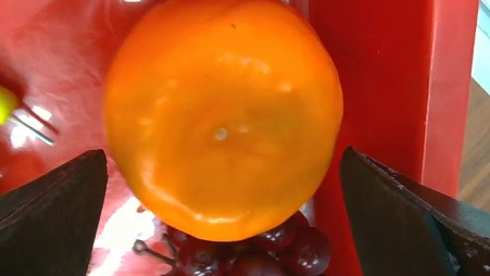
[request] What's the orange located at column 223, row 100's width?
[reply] about 0.072 meters
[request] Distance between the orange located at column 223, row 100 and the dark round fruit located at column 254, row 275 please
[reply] about 0.077 meters
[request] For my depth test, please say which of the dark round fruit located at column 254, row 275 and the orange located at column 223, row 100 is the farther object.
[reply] the dark round fruit
